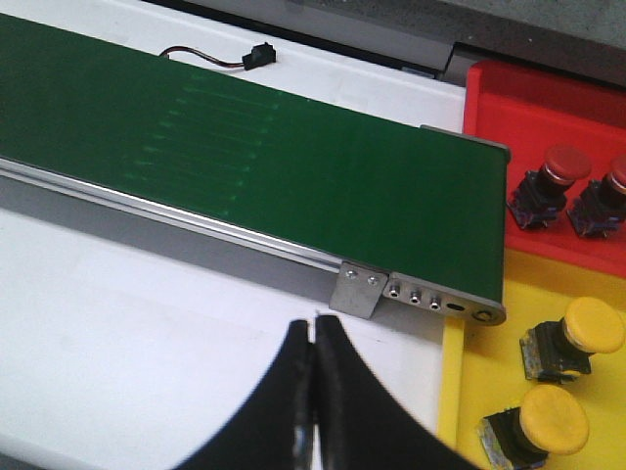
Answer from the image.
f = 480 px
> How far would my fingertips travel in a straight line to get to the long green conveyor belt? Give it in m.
Around 0.258 m, I'd say.
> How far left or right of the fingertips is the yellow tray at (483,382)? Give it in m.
0.128 m to the right.
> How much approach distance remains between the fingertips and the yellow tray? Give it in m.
Still 0.196 m.
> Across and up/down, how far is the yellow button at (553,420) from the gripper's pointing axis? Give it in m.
Move 0.136 m to the right and 0.130 m down.
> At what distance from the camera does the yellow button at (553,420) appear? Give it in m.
0.275 m.
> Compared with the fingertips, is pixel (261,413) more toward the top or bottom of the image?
Pixel (261,413) is closer to the bottom edge than the fingertips.
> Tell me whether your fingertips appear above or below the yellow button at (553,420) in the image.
In the image, the fingertips are above the yellow button at (553,420).
